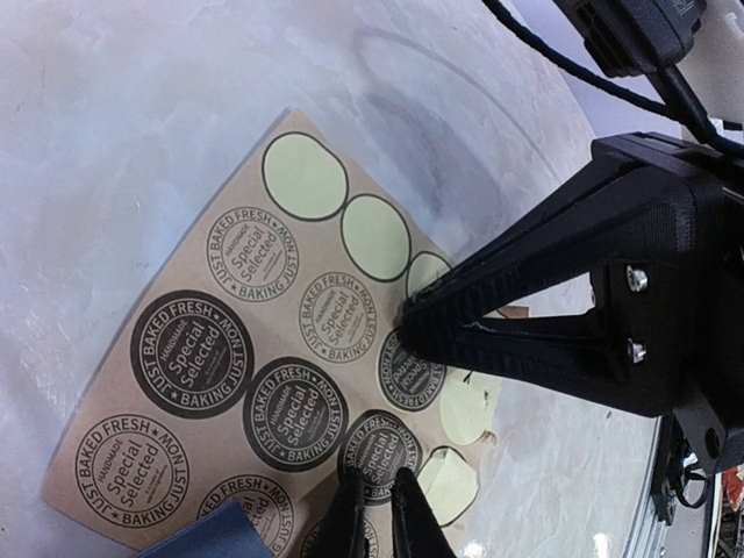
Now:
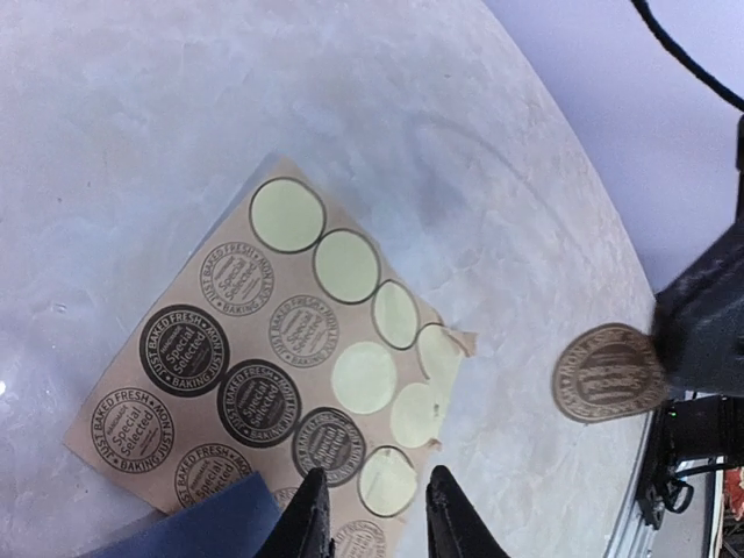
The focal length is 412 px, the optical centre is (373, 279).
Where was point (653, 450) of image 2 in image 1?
[666, 443]
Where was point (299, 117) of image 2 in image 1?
[291, 46]
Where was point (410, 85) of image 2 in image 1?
[417, 31]
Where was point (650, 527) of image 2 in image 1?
[663, 523]
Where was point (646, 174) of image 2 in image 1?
hidden
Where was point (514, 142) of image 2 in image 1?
[525, 105]
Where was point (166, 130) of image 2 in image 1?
[125, 48]
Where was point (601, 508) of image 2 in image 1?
[621, 507]
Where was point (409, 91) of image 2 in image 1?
[416, 36]
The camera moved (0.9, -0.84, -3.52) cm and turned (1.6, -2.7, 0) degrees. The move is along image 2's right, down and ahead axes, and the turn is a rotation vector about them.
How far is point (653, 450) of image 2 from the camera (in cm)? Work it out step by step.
Match in image 1: (666, 443)
Lens distortion: too large to triangulate
Depth ≈ 28.7 cm
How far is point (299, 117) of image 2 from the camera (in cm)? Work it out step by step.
Match in image 1: (291, 46)
Lens distortion: too large to triangulate
Depth ≈ 16.2 cm
